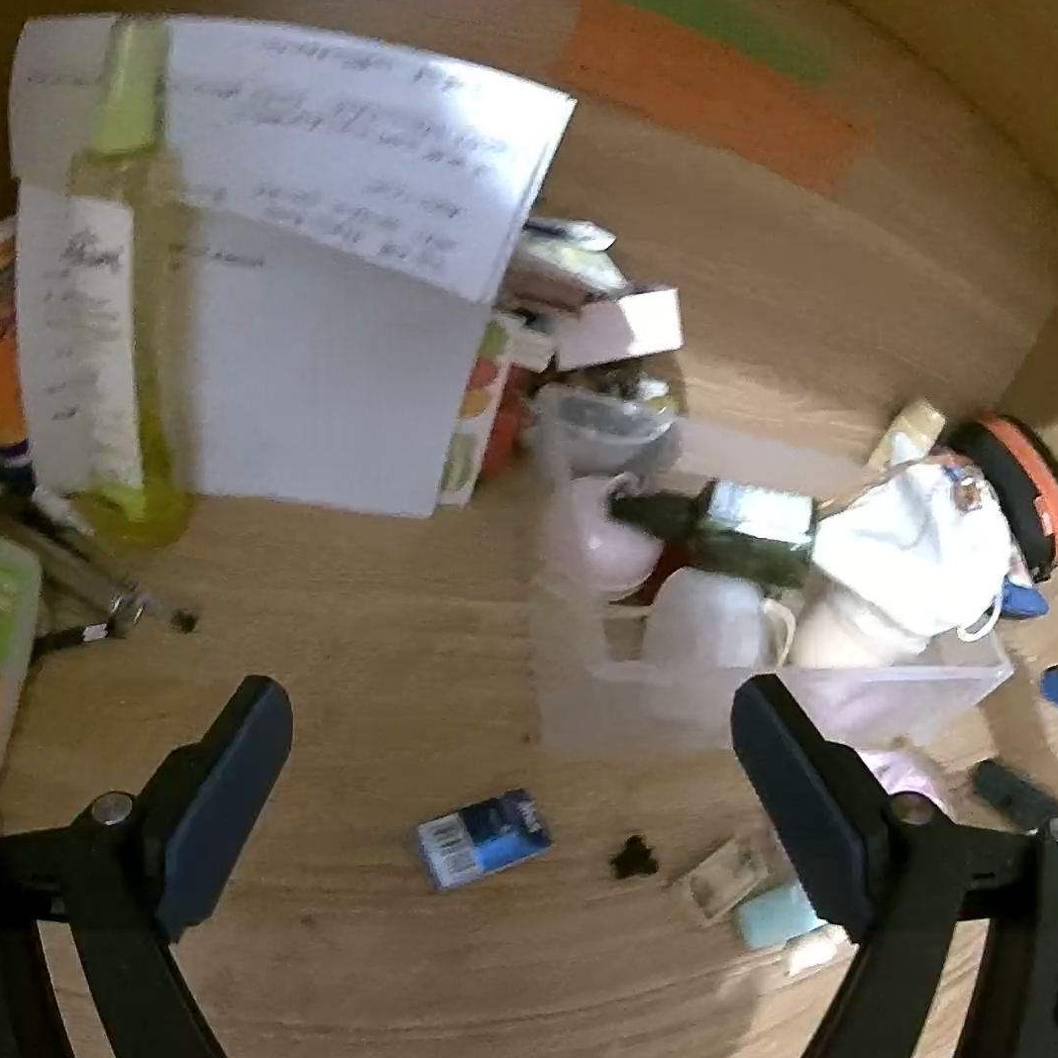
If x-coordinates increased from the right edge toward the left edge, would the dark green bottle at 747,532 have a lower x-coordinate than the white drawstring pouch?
no
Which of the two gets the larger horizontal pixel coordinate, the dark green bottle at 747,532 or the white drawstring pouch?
the white drawstring pouch
